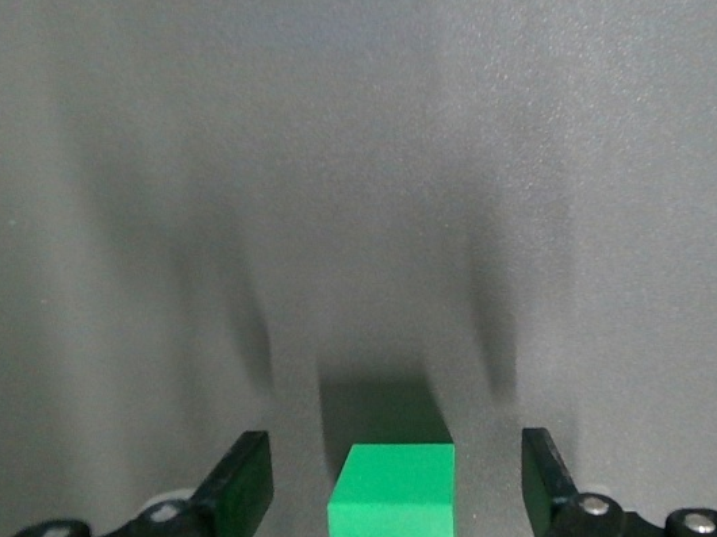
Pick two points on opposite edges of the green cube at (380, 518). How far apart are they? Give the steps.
True size ~ 3.3 cm
Edge pixels: (329, 518), (453, 518)
Apparent size = 453 - 329 = 124 px
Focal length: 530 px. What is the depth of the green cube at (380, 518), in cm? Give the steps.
Distance = focal length * true size / apparent size = 530 * 3.3 / 124 = 14.1 cm
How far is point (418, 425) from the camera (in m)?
0.17
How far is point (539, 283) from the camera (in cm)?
16.1
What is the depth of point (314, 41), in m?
0.15
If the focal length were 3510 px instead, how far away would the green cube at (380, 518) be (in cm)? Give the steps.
Distance = focal length * true size / apparent size = 3510 * 3.3 / 124 = 93.4 cm
